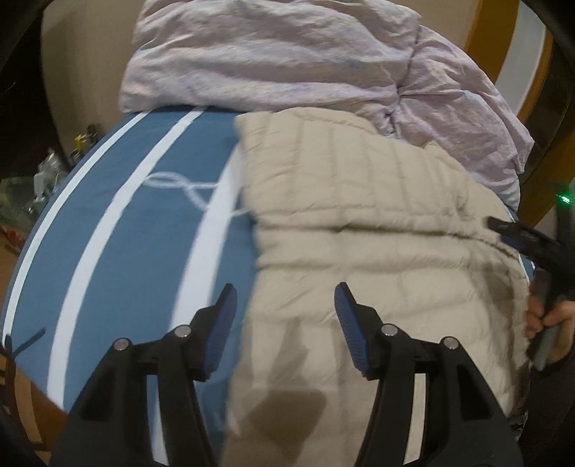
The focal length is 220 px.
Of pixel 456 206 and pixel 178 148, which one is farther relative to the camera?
pixel 178 148

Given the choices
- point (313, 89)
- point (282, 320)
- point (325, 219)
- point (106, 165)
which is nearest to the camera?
point (282, 320)

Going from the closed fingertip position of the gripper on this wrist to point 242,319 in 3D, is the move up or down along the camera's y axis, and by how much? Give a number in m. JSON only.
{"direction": "down", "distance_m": 0.035}

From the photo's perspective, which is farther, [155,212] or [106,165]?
[106,165]

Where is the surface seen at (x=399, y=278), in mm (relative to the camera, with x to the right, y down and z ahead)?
(114, 44, 199)

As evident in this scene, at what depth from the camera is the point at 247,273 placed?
0.637ft

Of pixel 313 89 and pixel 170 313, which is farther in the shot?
pixel 313 89

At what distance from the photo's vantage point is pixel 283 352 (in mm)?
145

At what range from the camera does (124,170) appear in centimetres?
24.5

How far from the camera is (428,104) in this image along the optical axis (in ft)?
1.192

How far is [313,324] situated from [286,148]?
0.614 feet

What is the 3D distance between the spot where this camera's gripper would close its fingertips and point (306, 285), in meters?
0.047

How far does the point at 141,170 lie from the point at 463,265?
45.5cm

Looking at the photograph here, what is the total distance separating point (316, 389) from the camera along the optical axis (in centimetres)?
13.0

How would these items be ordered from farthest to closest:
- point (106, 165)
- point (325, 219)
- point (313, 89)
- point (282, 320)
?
point (313, 89), point (106, 165), point (325, 219), point (282, 320)

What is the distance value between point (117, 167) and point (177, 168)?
0.351 feet

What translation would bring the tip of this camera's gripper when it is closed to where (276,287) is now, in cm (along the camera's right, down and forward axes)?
(-0.8, 0.7, 4.0)

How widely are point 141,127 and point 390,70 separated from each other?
1.709ft

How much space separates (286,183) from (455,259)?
0.745ft

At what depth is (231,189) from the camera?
0.825ft

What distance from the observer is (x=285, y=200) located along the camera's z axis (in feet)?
0.675

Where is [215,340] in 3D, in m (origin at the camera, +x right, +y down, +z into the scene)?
(-0.028, 0.042, 0.077)

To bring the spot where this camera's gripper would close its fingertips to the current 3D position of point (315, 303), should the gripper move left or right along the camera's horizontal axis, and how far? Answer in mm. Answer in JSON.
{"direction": "right", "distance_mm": 23}

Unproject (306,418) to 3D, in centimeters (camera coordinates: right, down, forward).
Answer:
(1.4, 12.9, 11.5)

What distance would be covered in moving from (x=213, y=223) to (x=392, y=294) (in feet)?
0.625

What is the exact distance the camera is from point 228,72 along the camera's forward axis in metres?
0.332

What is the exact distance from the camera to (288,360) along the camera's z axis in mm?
142
